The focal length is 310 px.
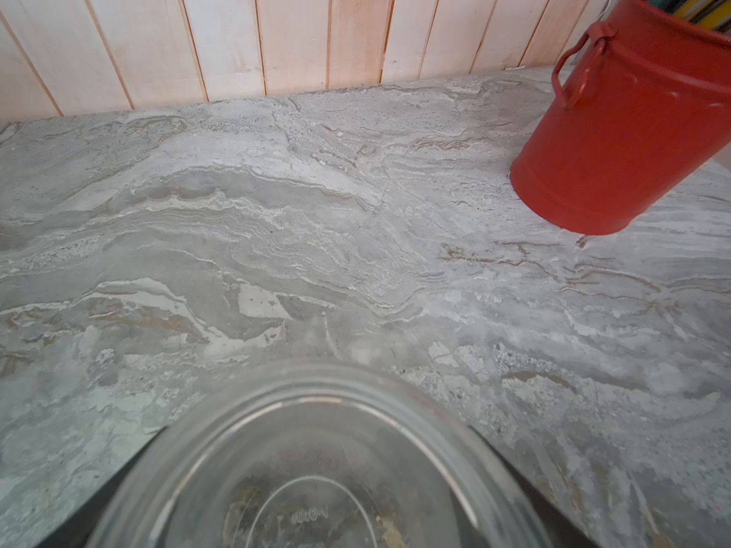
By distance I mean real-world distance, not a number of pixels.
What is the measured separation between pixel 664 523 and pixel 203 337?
0.778 ft

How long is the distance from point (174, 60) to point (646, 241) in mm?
424

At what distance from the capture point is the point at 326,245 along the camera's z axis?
0.214 metres

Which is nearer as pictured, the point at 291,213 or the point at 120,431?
the point at 120,431

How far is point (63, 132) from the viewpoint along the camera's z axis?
0.233 metres

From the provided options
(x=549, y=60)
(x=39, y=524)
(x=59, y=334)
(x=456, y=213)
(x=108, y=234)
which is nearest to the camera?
(x=39, y=524)

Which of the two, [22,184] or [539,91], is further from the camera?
[539,91]

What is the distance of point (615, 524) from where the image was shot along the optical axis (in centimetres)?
15.8

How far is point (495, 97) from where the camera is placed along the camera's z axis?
352mm

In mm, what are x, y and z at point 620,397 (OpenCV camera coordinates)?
(137, 63, 192)

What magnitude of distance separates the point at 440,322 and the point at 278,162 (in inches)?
6.83

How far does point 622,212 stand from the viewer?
0.239 m

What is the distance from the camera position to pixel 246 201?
0.223 meters

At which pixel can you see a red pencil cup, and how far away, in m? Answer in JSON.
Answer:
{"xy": [639, 133], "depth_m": 0.199}

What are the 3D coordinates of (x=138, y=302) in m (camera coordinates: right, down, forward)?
(-0.139, 0.016, 0.169)

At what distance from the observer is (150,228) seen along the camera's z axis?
0.196 m

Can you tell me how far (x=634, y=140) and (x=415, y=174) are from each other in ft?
0.426

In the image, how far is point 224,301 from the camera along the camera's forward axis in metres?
0.179
